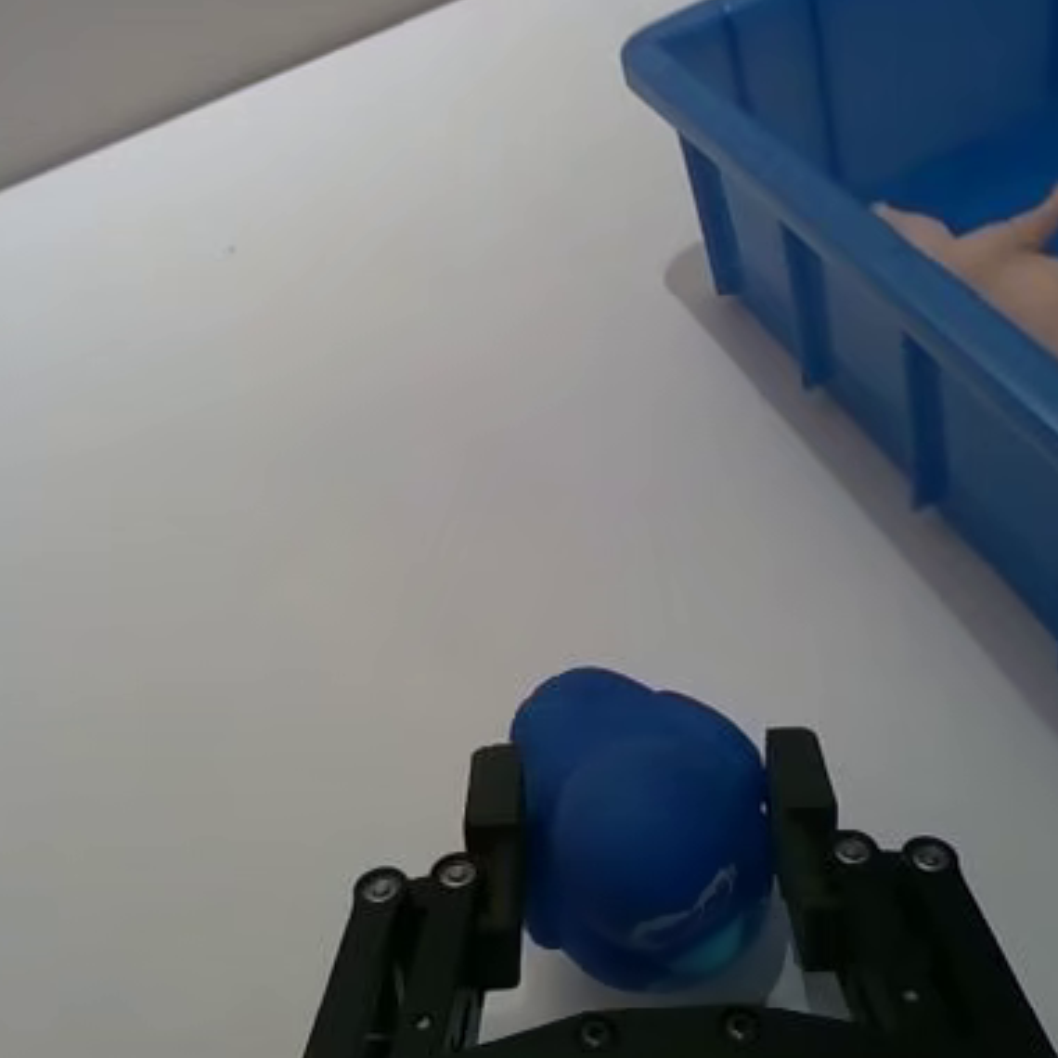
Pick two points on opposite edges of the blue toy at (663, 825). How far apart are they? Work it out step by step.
Physical size ≈ 3.4 cm
Edges: (530, 837), (766, 816)
Size in pixels = √((766 − 530)² + (837 − 816)²) = 237 px
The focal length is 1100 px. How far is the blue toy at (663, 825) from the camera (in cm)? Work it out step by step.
Distance = focal length × physical size / size in pixels = 1100 × 3.4 / 237 = 15.8 cm
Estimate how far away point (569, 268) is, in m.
0.323
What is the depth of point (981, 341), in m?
0.157
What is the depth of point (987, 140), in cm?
30.5
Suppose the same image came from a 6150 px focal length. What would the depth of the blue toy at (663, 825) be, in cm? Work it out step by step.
Distance = focal length × physical size / size in pixels = 6150 × 3.4 / 237 = 88.2 cm
